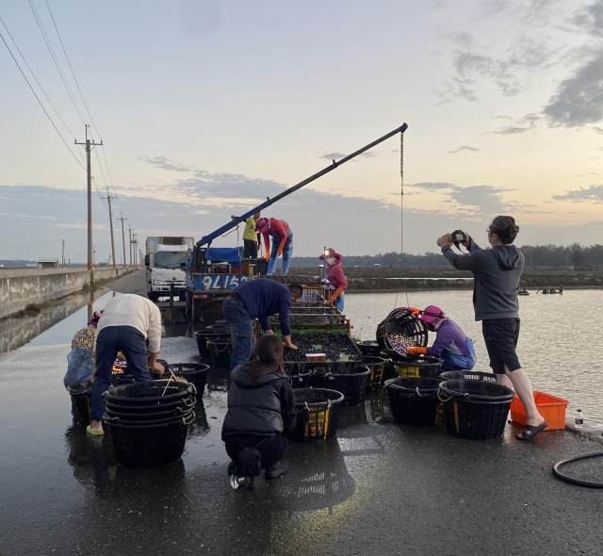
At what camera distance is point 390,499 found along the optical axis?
14.4ft

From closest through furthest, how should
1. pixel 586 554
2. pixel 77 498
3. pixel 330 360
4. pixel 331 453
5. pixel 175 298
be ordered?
pixel 586 554, pixel 77 498, pixel 331 453, pixel 330 360, pixel 175 298

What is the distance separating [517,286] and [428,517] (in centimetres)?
295

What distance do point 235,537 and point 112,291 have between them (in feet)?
116

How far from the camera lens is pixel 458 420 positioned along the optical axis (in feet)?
19.4

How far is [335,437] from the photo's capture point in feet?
19.9

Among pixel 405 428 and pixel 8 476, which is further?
pixel 405 428

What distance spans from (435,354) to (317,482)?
4.10m

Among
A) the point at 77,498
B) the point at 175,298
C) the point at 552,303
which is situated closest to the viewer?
the point at 77,498

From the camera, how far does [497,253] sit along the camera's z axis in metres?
5.97

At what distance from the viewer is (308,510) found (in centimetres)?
416

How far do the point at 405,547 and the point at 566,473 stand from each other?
6.81 ft

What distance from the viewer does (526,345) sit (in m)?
17.6

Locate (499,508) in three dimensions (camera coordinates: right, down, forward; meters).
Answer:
(1.51, 1.76, 4.20)

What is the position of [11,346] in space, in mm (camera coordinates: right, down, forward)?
(-6964, 1642, 13242)

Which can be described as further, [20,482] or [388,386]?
[388,386]

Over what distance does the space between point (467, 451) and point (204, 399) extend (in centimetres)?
399

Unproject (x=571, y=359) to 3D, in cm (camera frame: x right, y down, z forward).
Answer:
(723, 218, 1475)

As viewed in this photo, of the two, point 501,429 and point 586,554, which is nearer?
point 586,554

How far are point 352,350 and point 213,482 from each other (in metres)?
4.24

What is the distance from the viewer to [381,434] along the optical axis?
621cm

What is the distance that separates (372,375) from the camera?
339 inches

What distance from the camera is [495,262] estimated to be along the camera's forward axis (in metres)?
5.97
